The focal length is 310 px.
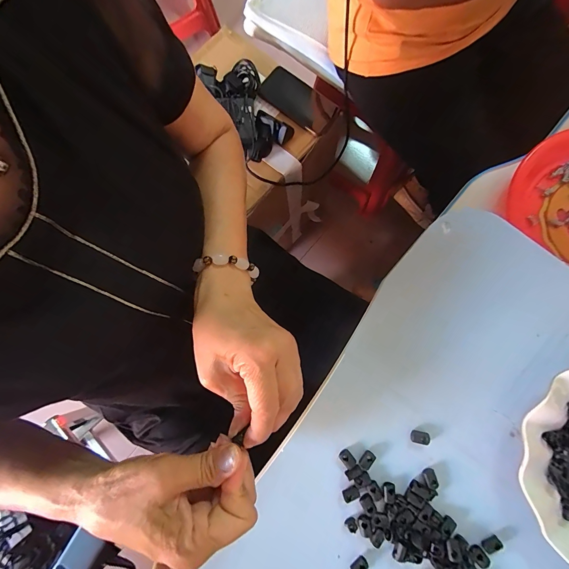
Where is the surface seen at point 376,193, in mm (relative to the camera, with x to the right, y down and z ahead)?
(296, -291, 983)

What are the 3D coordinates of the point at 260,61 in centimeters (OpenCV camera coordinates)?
(-5.0, -47.2, 65.0)

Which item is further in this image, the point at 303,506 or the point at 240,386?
the point at 303,506

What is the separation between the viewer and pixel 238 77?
59.8cm

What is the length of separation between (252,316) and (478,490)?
0.259 meters

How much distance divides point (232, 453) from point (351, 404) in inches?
5.12

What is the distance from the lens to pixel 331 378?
0.305m

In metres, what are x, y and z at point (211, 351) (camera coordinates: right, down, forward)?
(-0.054, 0.050, 0.227)

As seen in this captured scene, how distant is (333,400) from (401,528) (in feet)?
0.389

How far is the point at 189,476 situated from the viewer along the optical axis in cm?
20.4

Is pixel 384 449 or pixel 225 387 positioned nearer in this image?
pixel 225 387

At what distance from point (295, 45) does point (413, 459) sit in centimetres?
76.1

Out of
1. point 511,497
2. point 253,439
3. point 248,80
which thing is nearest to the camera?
point 253,439

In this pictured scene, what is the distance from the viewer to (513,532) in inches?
10.54

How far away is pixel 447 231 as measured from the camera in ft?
1.004

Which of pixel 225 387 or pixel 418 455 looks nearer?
pixel 225 387

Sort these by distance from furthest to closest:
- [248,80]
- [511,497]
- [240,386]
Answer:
[248,80] > [511,497] > [240,386]

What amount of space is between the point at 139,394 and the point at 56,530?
54.2 cm

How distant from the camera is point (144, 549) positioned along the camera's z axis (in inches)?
7.53

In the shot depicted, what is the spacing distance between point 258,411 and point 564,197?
440mm

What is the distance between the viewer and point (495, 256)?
0.968 ft

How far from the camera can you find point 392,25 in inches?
18.85

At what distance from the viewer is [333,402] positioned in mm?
301
